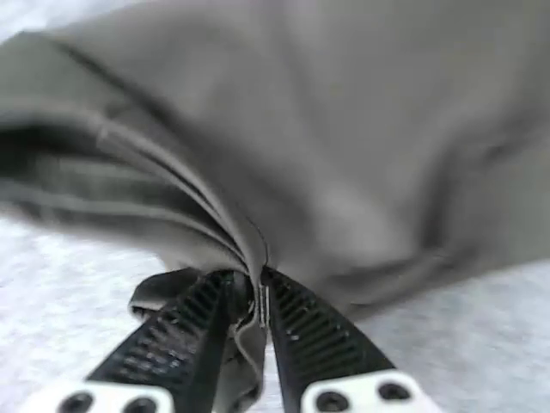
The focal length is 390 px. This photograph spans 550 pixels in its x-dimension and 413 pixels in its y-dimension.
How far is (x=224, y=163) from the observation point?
165 millimetres

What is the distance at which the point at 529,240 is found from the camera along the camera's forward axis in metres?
0.166

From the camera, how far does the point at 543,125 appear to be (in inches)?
6.07

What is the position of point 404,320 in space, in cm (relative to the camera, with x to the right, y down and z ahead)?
(6.9, 5.9, 19.7)

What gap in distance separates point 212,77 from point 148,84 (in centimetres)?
2.6

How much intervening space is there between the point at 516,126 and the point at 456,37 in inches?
1.71

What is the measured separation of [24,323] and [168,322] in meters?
0.144

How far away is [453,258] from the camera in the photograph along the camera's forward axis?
17.2cm

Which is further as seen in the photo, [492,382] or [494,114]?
[492,382]

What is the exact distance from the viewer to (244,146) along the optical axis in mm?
163

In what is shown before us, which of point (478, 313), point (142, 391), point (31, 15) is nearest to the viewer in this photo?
point (142, 391)

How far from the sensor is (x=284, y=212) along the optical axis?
0.560ft

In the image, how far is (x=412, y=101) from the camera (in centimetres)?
15.3

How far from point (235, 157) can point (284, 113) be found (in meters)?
0.027

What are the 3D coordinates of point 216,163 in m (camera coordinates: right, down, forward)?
(-0.021, -0.016, 0.165)

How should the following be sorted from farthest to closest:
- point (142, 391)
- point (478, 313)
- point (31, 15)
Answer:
1. point (478, 313)
2. point (31, 15)
3. point (142, 391)

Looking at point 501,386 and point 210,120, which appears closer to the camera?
point 210,120

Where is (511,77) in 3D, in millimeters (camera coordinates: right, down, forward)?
(94, -48, 149)

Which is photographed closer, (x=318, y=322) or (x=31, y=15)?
(x=318, y=322)

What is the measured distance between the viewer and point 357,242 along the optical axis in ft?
0.561

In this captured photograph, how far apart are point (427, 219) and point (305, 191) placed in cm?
5.4

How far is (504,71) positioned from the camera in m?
0.149

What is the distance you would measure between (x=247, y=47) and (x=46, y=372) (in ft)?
0.630
